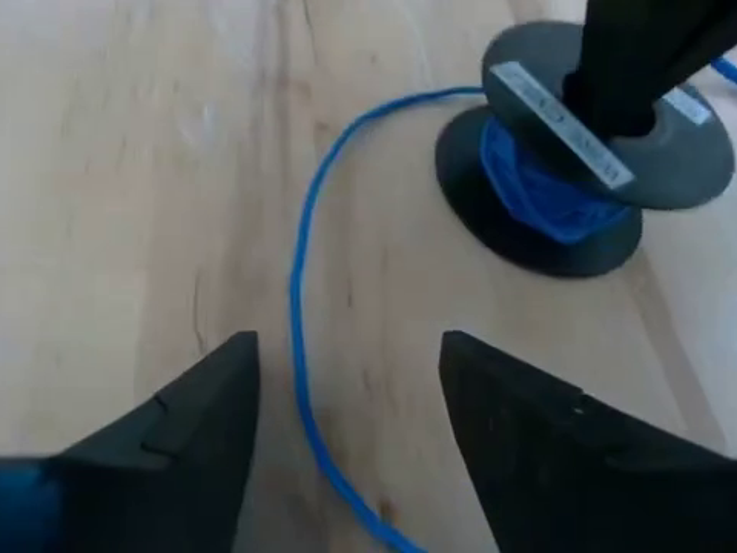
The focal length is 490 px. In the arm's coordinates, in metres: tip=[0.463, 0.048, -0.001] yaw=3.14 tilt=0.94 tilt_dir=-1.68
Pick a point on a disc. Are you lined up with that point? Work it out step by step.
Disc: pixel (590, 258)
Where the gripper would land if lowered straight down: (346, 366)
Error right in the picture ≈ 0.075 m
Error up in the picture ≈ 0.036 m
Picture right, in the arm's axes = (cos(yaw), sin(yaw)) = (cos(3.14), sin(3.14)) = (-1.000, 0.002)
Picture up, in the arm's axes = (-sin(yaw), cos(yaw)) = (-0.002, -1.000)
Move = error right * picture right + error up * picture up = 0.075 * (-1.000, 0.002) + 0.036 * (-0.002, -1.000) = (-0.075, -0.036) m
Target = tip + move = (0.463, 0.048) + (-0.075, -0.036) = (0.388, 0.012) m
Length of the move = sqrt((-0.075)^2 + (-0.036)^2) = 0.083 m
Lined up (within 0.02 m)? 0.083 >= 0.02, so no
